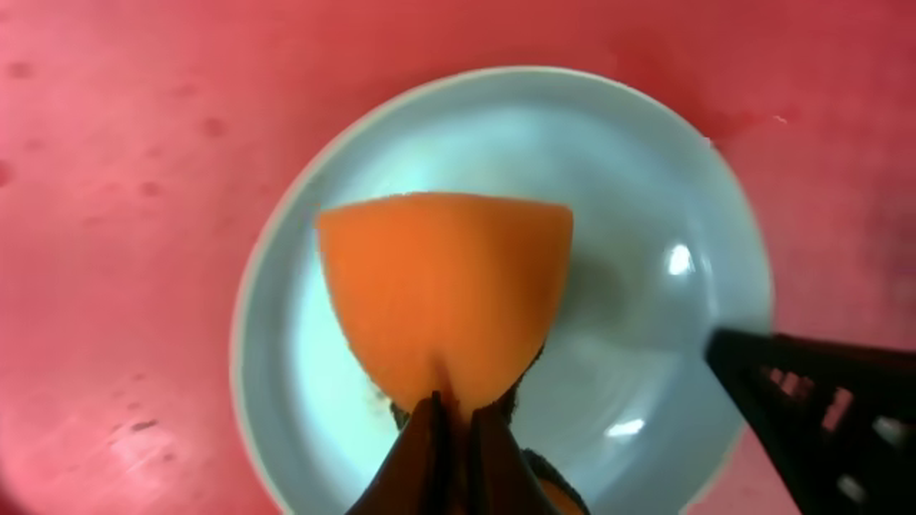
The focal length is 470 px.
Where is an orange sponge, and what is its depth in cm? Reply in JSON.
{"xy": [447, 262], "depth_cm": 9.4}
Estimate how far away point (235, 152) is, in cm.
14.7
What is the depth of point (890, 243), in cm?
20.1
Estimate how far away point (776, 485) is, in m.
0.213
